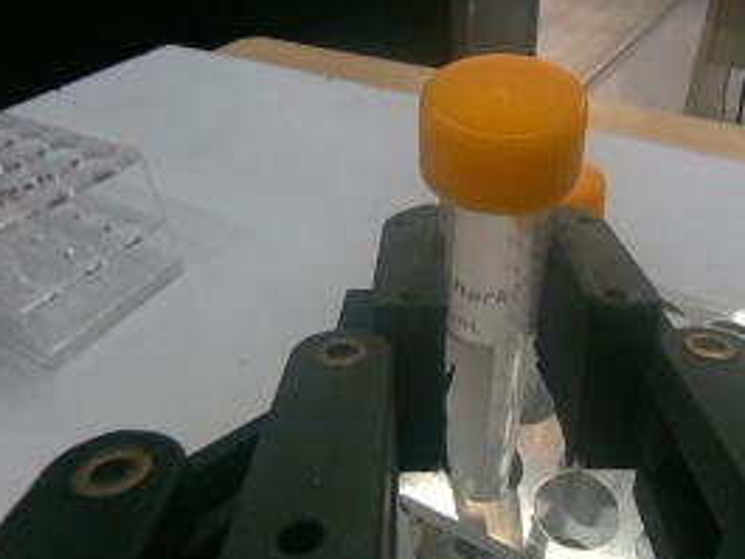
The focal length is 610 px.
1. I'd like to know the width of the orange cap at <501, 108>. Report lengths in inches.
Something like 0.7 inches.
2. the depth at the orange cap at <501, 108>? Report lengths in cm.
Its depth is about 6.7 centimetres.
